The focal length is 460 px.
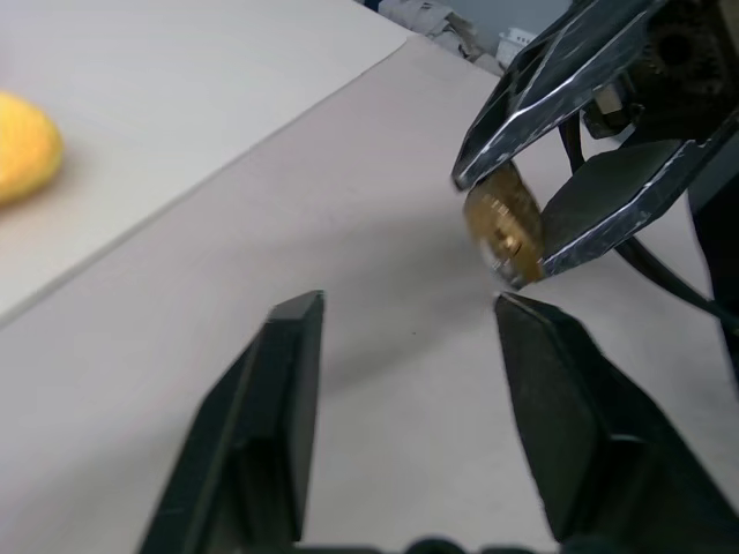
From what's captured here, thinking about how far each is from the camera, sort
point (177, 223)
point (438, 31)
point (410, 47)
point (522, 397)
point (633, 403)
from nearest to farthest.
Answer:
point (633, 403) < point (522, 397) < point (177, 223) < point (410, 47) < point (438, 31)

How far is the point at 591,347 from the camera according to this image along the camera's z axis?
2.97 inches

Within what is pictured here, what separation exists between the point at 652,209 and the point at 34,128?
248mm

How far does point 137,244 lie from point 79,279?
0.03 meters

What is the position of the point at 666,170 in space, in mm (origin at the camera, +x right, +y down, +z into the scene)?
(68, -25, 103)

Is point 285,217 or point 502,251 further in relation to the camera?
point 285,217

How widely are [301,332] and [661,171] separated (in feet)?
0.29

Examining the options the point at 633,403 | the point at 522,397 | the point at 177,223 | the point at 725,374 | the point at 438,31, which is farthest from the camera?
the point at 438,31

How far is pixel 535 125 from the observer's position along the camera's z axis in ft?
0.30

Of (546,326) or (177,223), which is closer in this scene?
(546,326)

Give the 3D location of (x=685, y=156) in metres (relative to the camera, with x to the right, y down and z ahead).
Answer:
(0.072, -0.028, 0.103)

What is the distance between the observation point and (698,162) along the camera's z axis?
103 mm

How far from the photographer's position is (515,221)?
96 mm

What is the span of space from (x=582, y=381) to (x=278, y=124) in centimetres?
32.4

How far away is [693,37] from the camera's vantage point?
104 mm

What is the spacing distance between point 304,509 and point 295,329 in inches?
1.17

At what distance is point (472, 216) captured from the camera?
0.10 m

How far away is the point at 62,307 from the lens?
190 millimetres

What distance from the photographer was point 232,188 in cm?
28.1

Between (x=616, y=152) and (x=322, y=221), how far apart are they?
19.3cm

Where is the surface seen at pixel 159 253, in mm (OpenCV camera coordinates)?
(-105, -13, 229)

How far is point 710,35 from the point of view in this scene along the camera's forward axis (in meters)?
0.10
